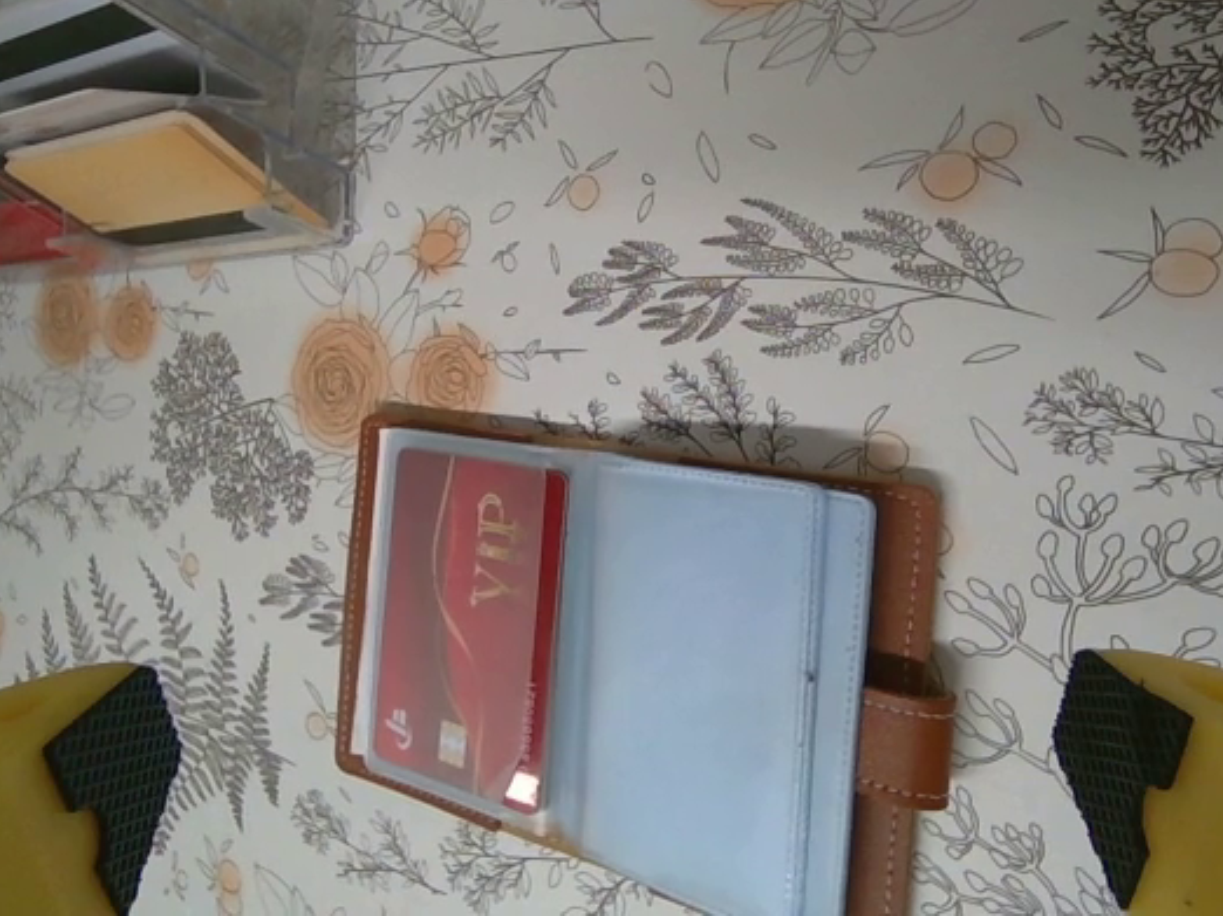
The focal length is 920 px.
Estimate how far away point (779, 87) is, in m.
0.211
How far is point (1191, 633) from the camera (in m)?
0.168
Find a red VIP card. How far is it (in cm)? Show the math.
Position in the image: (474, 523)
Edges: (455, 785), (481, 460)
Apparent size = √((481 - 455)² + (785 - 460)²) = 326 px
Actual size ≈ 8.4 cm
Depth = focal length · actual size / apparent size = 920 · 8.4 / 326 = 23.7 cm
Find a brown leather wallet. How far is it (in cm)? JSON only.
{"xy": [907, 718], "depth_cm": 17.9}
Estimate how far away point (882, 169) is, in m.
0.199
